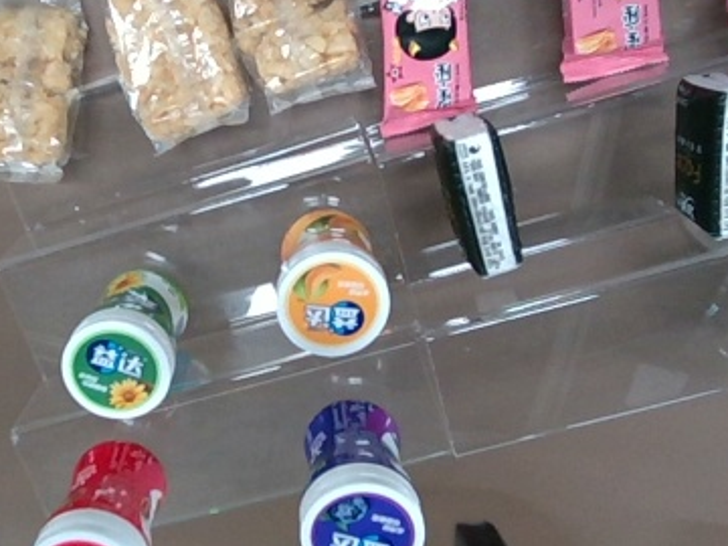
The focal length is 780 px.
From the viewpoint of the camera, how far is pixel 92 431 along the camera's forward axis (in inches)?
16.14

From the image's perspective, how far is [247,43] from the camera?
0.458 meters

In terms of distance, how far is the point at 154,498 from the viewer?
0.401m

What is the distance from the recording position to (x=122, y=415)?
385mm

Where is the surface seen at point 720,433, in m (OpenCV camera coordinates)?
(0.264, 0.120, 0.610)

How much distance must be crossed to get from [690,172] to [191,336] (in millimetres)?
299

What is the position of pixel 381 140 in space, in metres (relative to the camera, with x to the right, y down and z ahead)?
(0.010, -0.084, 0.498)

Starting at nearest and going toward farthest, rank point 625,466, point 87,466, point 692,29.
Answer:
1. point 87,466
2. point 692,29
3. point 625,466

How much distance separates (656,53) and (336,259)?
234 millimetres

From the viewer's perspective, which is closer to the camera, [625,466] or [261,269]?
[261,269]

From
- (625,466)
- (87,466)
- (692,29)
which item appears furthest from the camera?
(625,466)

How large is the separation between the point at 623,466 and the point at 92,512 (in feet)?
1.367

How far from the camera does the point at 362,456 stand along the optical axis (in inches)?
14.25

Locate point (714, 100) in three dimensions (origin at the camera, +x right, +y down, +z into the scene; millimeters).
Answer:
(167, -83, 390)

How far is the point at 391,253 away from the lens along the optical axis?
0.527 metres

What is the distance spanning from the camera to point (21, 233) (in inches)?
20.51

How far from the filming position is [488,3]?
498 millimetres

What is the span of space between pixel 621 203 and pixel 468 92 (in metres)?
0.158

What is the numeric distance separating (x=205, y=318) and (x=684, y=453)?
0.374 metres

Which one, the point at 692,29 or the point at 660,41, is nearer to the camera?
the point at 660,41

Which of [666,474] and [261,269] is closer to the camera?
[261,269]

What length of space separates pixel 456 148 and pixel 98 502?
0.788ft

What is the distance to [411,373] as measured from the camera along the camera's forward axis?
1.349ft
